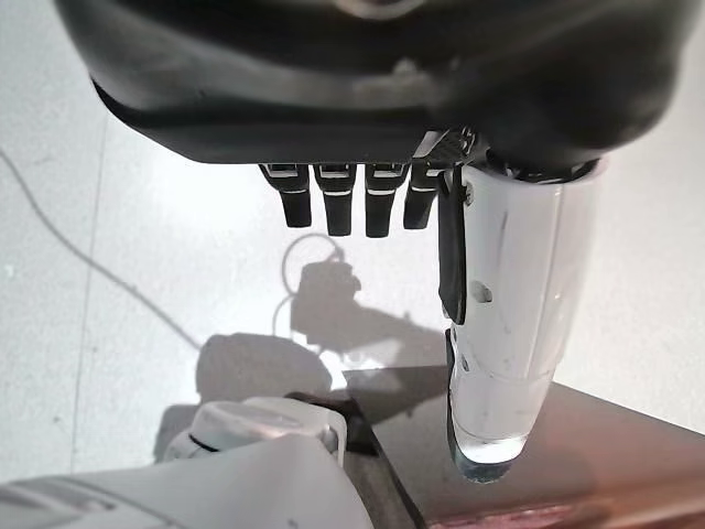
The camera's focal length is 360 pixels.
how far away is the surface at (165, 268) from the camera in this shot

approximately 540 mm

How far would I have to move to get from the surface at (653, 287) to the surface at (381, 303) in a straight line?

approximately 534 mm

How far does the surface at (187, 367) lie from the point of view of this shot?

approximately 515 mm

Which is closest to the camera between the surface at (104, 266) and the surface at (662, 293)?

the surface at (104, 266)

